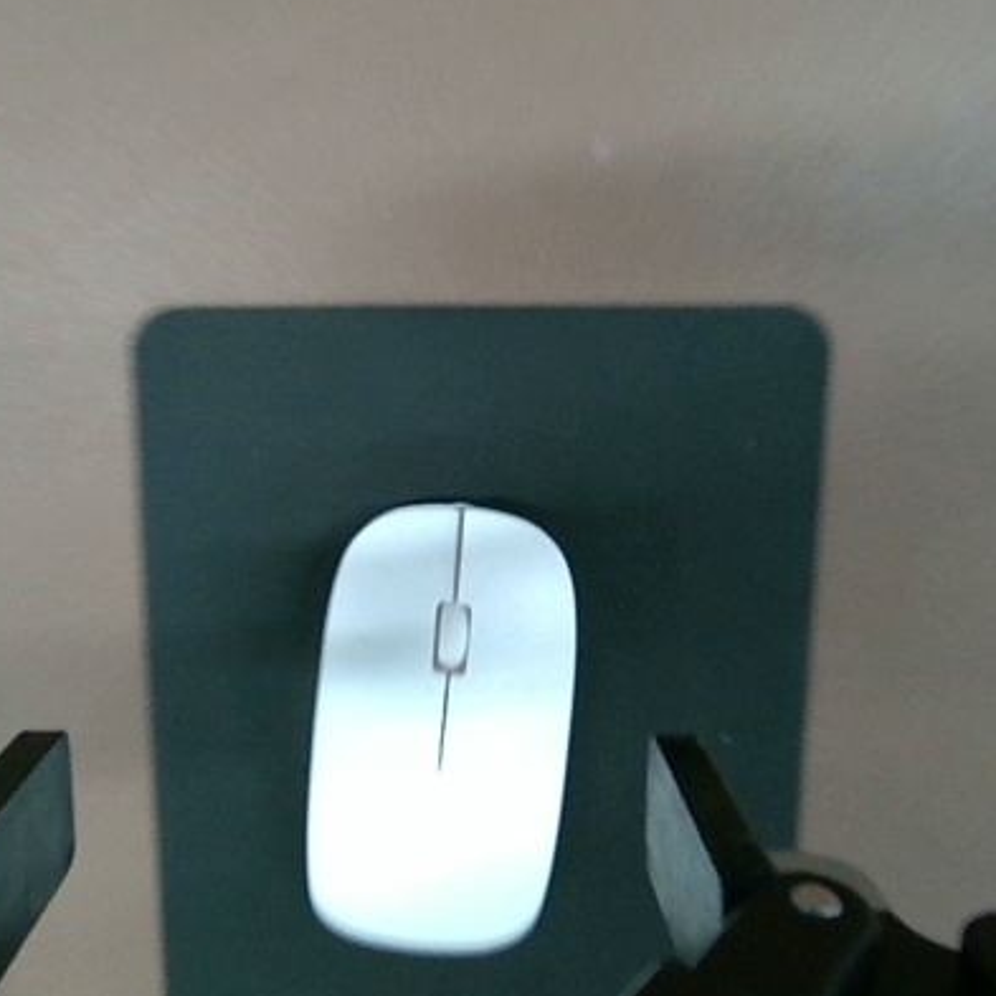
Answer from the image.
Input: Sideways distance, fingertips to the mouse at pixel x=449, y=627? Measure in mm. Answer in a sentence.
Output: Lining my fingers up with the mouse at pixel x=449, y=627 takes a sideways move of 17 millimeters to the right.
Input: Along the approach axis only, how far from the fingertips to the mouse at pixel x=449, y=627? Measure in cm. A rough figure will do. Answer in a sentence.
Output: The approach-axis offset between the TCP and the mouse at pixel x=449, y=627 is 5 centimeters.
